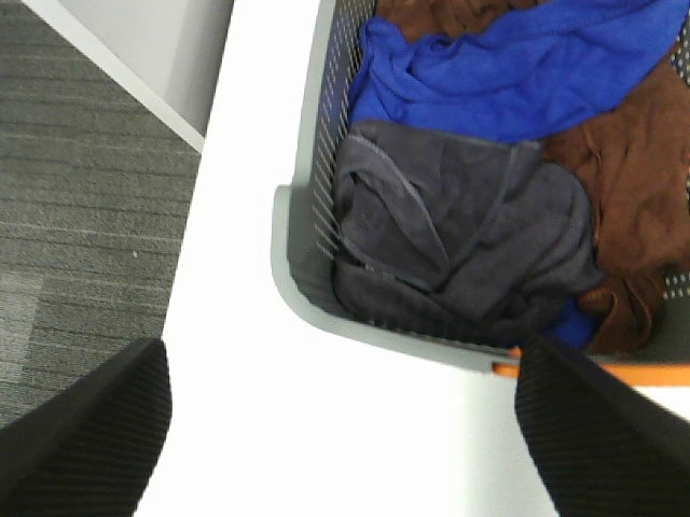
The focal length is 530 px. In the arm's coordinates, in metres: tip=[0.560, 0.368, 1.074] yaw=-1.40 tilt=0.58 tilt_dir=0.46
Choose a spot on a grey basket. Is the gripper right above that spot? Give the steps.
Grey basket: pixel (297, 284)
Going straight down, the gripper lands at: (388, 355)
Offset right in the image ≈ -0.048 m
Offset up in the image ≈ 0.036 m
Image right, in the arm's axes = (cos(yaw), sin(yaw)) = (cos(-1.40), sin(-1.40)) = (0.170, -0.985)
Image up, in the arm's axes = (-sin(yaw), cos(yaw)) = (0.985, 0.170)
Move = offset right × image right + offset up × image up = -0.048 × (0.170, -0.985) + 0.036 × (0.985, 0.170) = (0.027, 0.053) m
Goal = tip + move = (0.560, 0.368) + (0.027, 0.053) = (0.587, 0.421) m
Length of the move = √(0.027² + 0.053²) = 0.059 m
Lined up (within 0.02 m)? 0.059 ≥ 0.02, so no
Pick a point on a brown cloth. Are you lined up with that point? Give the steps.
Brown cloth: pixel (636, 183)
Going straight down, the gripper lands at: (388, 355)
Offset right in the image ≈ 0.163 m
Offset up in the image ≈ 0.118 m
Image right, in the arm's axes = (cos(yaw), sin(yaw)) = (cos(-1.40), sin(-1.40)) = (0.170, -0.985)
Image up, in the arm's axes = (-sin(yaw), cos(yaw)) = (0.985, 0.170)
Move = offset right × image right + offset up × image up = 0.163 × (0.170, -0.985) + 0.118 × (0.985, 0.170) = (0.144, -0.140) m
Goal = tip + move = (0.560, 0.368) + (0.144, -0.140) = (0.704, 0.228) m
Length of the move = √(0.144² + (-0.140)²) = 0.201 m
Lined up (within 0.02 m)? 0.201 ≥ 0.02, so no
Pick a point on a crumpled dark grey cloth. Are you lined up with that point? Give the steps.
Crumpled dark grey cloth: pixel (464, 238)
Going straight down, the gripper lands at: (388, 355)
Offset right in the image ≈ 0.047 m
Offset up in the image ≈ 0.084 m
Image right, in the arm's axes = (cos(yaw), sin(yaw)) = (cos(-1.40), sin(-1.40)) = (0.170, -0.985)
Image up, in the arm's axes = (-sin(yaw), cos(yaw)) = (0.985, 0.170)
Move = offset right × image right + offset up × image up = 0.047 × (0.170, -0.985) + 0.084 × (0.985, 0.170) = (0.091, -0.032) m
Goal = tip + move = (0.560, 0.368) + (0.091, -0.032) = (0.651, 0.336) m
Length of the move = √(0.091² + (-0.032)²) = 0.096 m
Lined up (within 0.02 m)? 0.096 ≥ 0.02, so no
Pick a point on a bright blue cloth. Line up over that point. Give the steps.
Bright blue cloth: pixel (507, 75)
Going straight down, the gripper lands at: (388, 355)
Offset right in the image ≈ 0.086 m
Offset up in the image ≈ 0.223 m
Image right, in the arm's axes = (cos(yaw), sin(yaw)) = (cos(-1.40), sin(-1.40)) = (0.170, -0.985)
Image up, in the arm's axes = (-sin(yaw), cos(yaw)) = (0.985, 0.170)
Move = offset right × image right + offset up × image up = 0.086 × (0.170, -0.985) + 0.223 × (0.985, 0.170) = (0.234, -0.047) m
Goal = tip + move = (0.560, 0.368) + (0.234, -0.047) = (0.794, 0.321) m
Length of the move = √(0.234² + (-0.047)²) = 0.239 m
Lined up already (within 0.02 m)? 0.239 ≥ 0.02, so no
